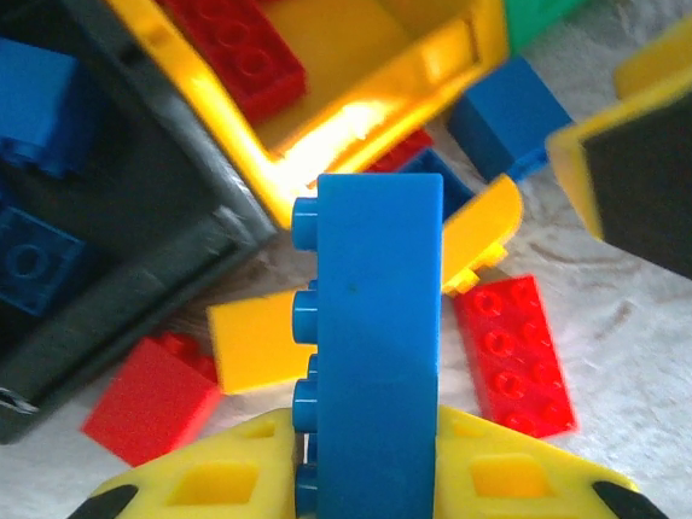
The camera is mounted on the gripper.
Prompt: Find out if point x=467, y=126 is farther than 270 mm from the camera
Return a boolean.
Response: false

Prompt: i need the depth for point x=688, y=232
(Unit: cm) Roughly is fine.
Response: 12 cm

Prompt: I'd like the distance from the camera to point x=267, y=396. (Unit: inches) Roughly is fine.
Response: 8 in

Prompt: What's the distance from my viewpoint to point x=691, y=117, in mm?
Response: 107 mm

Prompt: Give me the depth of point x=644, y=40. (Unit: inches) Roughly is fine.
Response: 9 in

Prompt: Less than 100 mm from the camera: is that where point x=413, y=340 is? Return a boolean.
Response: true

